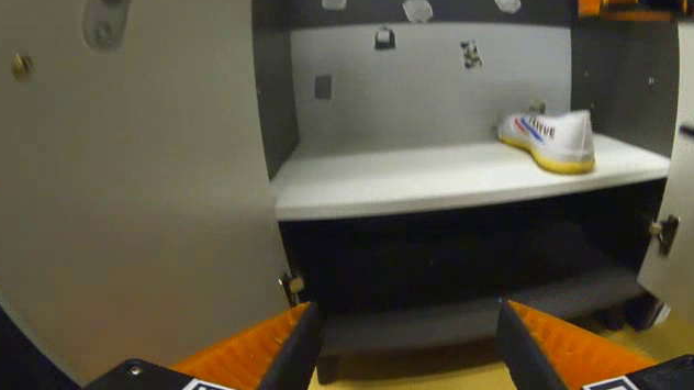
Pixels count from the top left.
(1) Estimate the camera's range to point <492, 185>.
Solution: 31.7 cm
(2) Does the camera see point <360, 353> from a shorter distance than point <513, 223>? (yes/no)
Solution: yes
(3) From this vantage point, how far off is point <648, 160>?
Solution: 30.3 cm
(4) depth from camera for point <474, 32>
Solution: 43.5 cm
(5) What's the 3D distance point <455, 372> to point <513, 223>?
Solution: 30.0 cm
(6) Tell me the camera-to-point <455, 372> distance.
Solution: 43.1 cm
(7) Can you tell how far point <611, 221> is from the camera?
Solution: 41.9 cm
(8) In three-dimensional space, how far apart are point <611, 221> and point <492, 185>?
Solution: 27.9 cm
